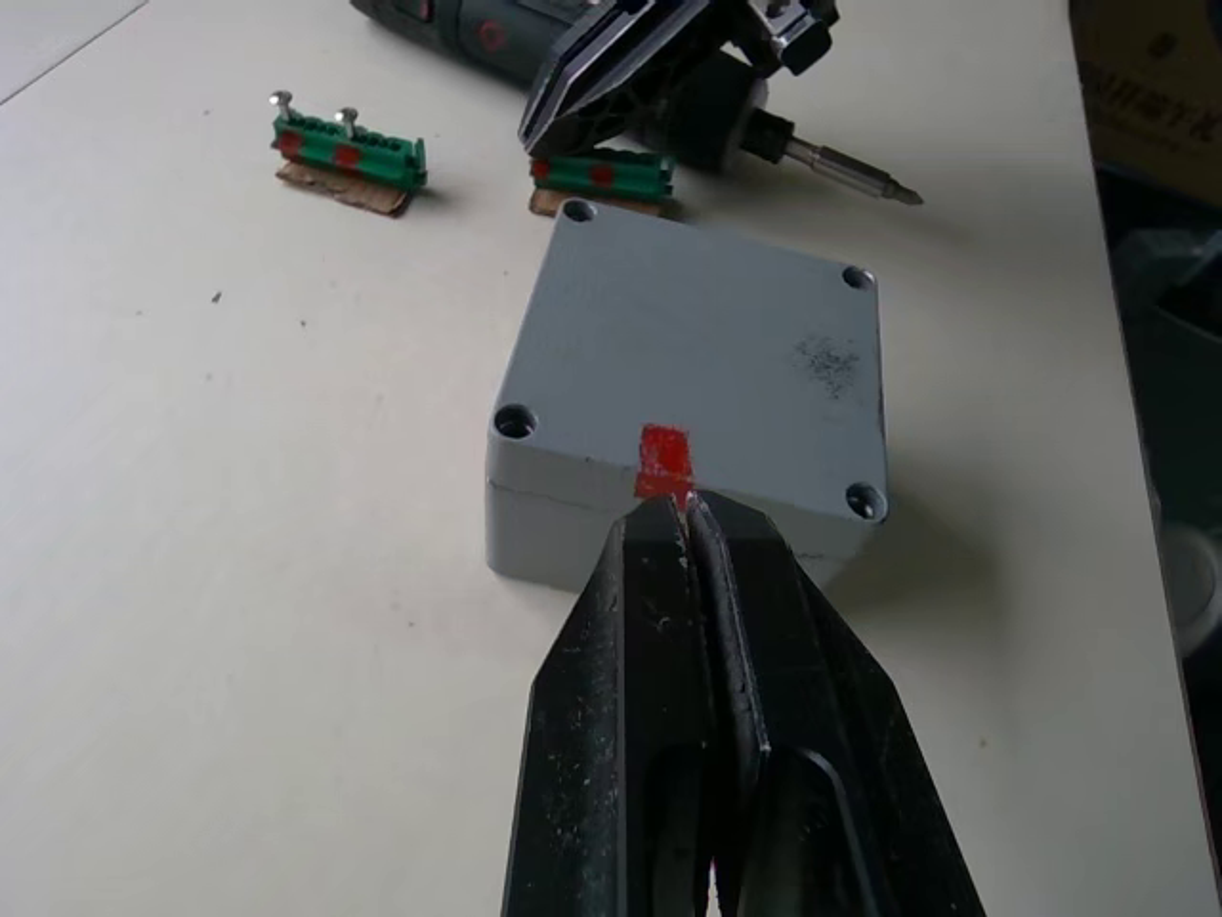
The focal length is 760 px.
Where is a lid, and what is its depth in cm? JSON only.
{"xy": [716, 363], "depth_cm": 15.4}
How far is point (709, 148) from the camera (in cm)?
26.1
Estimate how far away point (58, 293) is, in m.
0.206
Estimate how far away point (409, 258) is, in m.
0.236
